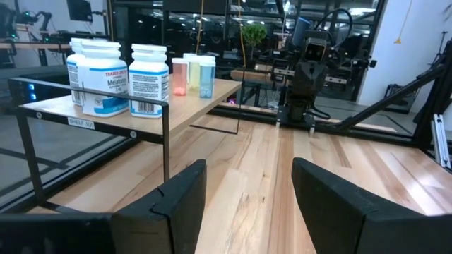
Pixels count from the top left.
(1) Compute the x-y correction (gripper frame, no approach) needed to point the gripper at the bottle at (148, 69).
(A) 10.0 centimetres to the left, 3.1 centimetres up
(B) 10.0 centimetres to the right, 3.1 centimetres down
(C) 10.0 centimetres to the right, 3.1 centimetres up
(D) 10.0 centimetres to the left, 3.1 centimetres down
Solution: (A)
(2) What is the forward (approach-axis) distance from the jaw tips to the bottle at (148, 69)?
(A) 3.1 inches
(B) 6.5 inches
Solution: (B)
